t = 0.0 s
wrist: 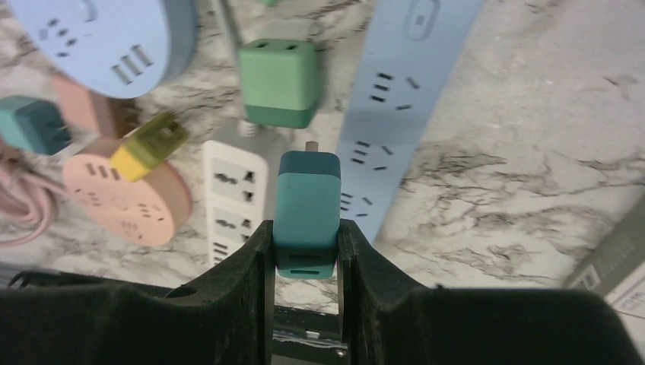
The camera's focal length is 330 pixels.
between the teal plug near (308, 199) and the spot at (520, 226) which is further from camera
Out of the teal plug near (308, 199) and the spot at (520, 226), the one further from the camera is the spot at (520, 226).
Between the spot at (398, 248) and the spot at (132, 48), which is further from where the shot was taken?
When the spot at (132, 48) and the spot at (398, 248) are compared by camera distance, the farther is the spot at (398, 248).
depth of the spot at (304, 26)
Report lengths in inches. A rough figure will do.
The image puts the spot at (304, 26) at a depth of 7 inches.
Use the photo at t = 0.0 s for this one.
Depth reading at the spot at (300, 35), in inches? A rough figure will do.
The z-distance from the camera to the spot at (300, 35) is 8 inches.
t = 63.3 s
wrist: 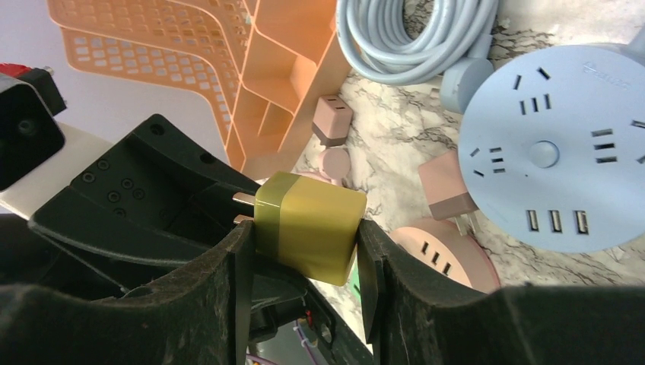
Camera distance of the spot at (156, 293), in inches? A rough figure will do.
The estimated depth of the spot at (156, 293) from the camera is 3 inches.
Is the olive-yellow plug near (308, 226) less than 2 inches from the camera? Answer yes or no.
no
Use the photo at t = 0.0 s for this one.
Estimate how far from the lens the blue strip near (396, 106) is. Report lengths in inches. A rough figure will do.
The depth of the blue strip near (396, 106) is 7 inches.
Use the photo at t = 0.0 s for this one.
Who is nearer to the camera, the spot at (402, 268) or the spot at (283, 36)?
Between the spot at (283, 36) and the spot at (402, 268), the nearer to the camera turns out to be the spot at (283, 36).
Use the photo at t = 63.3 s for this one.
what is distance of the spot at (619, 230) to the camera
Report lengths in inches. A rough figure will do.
The camera is separated from the spot at (619, 230) by 6 inches.
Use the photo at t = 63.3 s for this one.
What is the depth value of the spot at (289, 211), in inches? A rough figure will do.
From the look of it, the spot at (289, 211) is 5 inches from the camera.
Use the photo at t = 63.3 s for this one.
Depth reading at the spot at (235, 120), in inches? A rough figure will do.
The camera is separated from the spot at (235, 120) by 18 inches.
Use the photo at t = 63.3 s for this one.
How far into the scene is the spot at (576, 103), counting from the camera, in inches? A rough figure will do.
The z-distance from the camera to the spot at (576, 103) is 6 inches.
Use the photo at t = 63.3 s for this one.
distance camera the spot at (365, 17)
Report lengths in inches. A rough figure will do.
The distance between the lens and the spot at (365, 17) is 10 inches.
